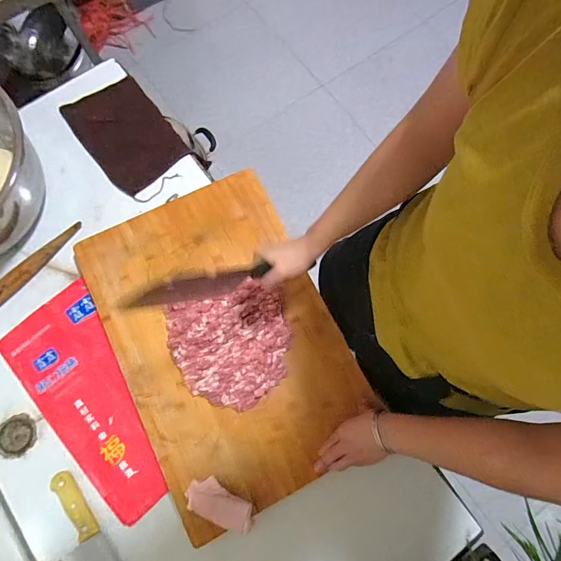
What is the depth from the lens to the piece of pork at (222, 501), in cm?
58.1
